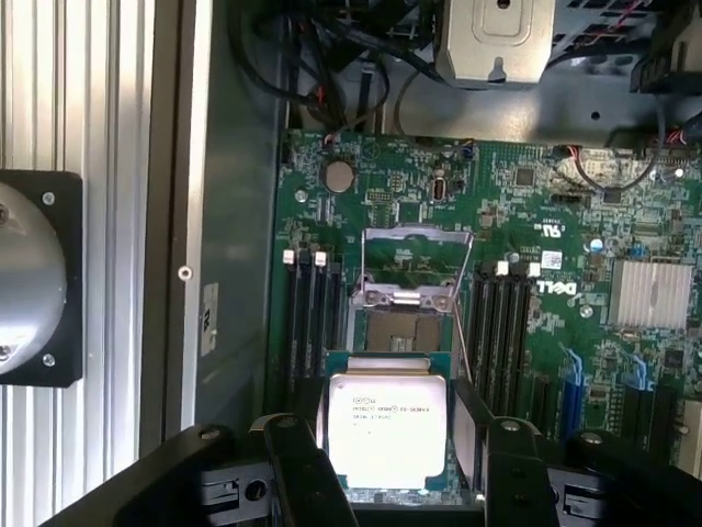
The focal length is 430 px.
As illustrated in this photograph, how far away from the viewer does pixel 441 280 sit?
0.944 feet

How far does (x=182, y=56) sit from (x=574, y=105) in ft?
0.851

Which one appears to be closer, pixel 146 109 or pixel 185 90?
pixel 185 90

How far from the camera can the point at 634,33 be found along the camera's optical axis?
247 mm

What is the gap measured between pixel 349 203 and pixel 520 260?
4.68 inches

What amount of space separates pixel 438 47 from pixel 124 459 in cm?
35.9

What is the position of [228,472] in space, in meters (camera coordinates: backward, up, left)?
(-0.095, -0.045, 0.027)

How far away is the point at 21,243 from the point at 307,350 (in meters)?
0.203

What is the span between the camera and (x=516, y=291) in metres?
0.281

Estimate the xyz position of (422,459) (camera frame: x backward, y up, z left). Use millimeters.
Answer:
(-136, -60, -23)

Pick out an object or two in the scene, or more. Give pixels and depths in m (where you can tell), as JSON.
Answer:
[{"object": "thin wire locking lever", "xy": [462, 335]}, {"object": "cpu cover", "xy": [417, 261], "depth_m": 0.287}]

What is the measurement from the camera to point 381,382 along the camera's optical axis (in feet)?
0.450

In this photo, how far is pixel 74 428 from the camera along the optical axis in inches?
13.00

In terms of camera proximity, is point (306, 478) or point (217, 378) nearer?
point (306, 478)

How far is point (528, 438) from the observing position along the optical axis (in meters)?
0.099

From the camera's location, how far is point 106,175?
12.44 inches

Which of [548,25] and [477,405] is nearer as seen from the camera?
[477,405]

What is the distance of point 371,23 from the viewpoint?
243mm
